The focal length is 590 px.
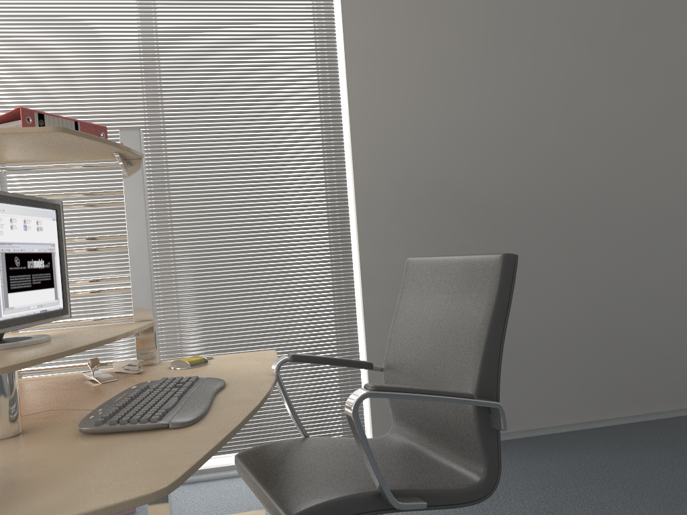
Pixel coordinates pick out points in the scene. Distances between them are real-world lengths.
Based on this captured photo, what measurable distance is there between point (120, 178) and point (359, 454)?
2.01 metres

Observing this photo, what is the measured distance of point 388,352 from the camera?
6.09 feet

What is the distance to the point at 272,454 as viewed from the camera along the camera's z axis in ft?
5.29

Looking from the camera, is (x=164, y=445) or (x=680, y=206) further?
(x=680, y=206)

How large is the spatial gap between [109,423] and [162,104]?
2.12 metres

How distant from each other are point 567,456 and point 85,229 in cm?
262

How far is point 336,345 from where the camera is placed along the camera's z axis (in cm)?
316

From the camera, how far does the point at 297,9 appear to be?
10.3 feet

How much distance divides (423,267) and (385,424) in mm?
1570

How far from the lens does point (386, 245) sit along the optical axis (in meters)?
3.13

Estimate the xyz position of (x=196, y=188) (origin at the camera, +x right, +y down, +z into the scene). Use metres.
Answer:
(-0.75, -0.35, 3.03)

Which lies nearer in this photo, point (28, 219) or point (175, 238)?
point (28, 219)

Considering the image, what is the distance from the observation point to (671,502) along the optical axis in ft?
7.69

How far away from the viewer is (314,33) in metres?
3.14

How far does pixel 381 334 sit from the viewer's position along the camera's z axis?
123 inches

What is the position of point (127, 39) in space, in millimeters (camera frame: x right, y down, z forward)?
(-1081, -1087, 2972)

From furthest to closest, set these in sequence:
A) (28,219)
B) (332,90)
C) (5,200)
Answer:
(332,90), (28,219), (5,200)

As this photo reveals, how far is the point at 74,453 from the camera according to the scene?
114 cm

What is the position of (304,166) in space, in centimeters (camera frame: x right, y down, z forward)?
(-20, -48, 313)

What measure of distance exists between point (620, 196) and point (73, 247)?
9.67 ft

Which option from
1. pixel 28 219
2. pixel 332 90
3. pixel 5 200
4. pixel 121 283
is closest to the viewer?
pixel 5 200

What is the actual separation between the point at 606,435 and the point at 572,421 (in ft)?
0.65

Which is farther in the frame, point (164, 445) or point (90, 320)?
point (90, 320)
